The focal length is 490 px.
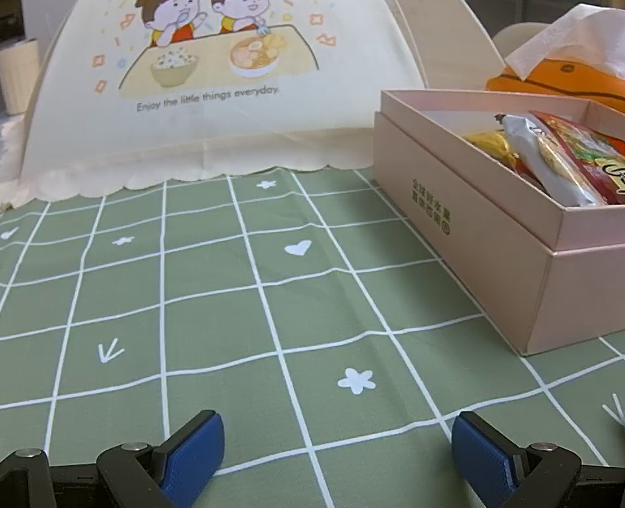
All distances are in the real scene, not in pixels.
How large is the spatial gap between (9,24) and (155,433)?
4.212 meters

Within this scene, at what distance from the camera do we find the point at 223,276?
0.245m

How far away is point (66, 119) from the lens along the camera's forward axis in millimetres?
374

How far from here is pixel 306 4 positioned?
379mm

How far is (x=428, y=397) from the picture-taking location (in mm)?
171

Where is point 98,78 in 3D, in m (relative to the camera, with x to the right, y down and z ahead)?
(-0.185, -0.155, 0.376)

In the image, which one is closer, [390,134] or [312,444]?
[312,444]

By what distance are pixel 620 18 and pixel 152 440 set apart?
462 millimetres

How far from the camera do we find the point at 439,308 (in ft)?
0.713

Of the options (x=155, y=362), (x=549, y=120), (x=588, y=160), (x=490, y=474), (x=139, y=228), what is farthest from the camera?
(x=139, y=228)

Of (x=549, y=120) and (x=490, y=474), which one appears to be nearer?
(x=490, y=474)

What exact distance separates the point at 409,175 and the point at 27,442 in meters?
0.244

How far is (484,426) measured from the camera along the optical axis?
12.4 centimetres

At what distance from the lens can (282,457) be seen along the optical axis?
0.492 ft

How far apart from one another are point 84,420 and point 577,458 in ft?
0.544

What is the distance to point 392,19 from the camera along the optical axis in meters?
0.376

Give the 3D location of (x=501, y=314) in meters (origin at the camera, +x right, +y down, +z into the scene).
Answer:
(0.083, 0.025, 0.201)

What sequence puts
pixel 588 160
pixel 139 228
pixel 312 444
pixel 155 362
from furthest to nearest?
pixel 139 228 > pixel 588 160 > pixel 155 362 > pixel 312 444

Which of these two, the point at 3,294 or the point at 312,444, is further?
the point at 3,294

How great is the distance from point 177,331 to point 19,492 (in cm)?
13.4

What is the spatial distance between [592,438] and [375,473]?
8.2cm

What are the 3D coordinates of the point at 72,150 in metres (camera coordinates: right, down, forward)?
(-0.203, -0.092, 0.374)

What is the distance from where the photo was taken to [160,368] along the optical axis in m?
0.189
